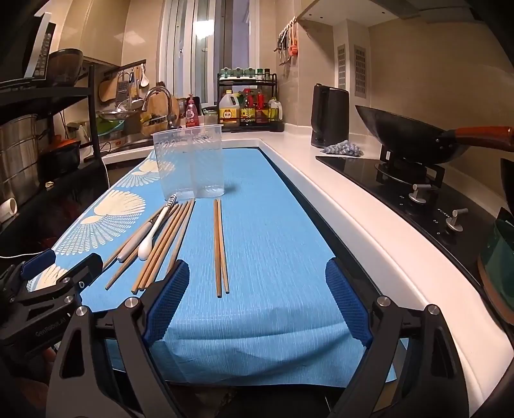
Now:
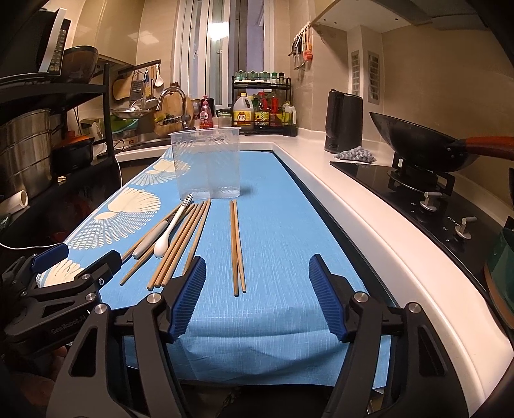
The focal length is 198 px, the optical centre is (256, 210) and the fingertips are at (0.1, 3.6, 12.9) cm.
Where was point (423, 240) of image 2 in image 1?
[413, 234]
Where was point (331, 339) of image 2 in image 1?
[319, 339]
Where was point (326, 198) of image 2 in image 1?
[312, 195]
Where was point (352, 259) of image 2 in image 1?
[339, 255]
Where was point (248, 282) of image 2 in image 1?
[231, 282]
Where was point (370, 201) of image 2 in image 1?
[358, 196]
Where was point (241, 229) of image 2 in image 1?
[225, 228]
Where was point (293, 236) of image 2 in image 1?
[278, 233]
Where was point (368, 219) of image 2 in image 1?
[356, 214]
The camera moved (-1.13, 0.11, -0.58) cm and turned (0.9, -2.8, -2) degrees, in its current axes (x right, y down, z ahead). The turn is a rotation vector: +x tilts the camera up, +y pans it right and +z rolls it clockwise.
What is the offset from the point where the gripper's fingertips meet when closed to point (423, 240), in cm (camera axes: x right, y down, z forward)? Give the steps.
In image 1: (413, 234)
Lens distortion: too large to triangulate
Depth by eye ≈ 19.6 cm
Right of the camera ≈ 22.9 cm
Down from the camera ≈ 4.1 cm
Offset = (right, down, depth) - fingertips = (22.9, 4.1, 19.6) - (0.1, 3.6, 12.9) = (22.8, 0.5, 6.7) cm
Between the fingers? no
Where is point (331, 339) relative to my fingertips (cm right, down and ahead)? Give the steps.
In image 1: (319, 339)
Lens distortion: too large to triangulate
Depth by eye ≈ 16.8 cm
Right of the camera ≈ 8.0 cm
Down from the camera ≈ 13.8 cm
Offset = (right, down, depth) - fingertips = (8.0, 13.8, 16.8) - (0.1, 3.6, 12.9) = (7.9, 10.2, 3.9) cm
Between the fingers? no
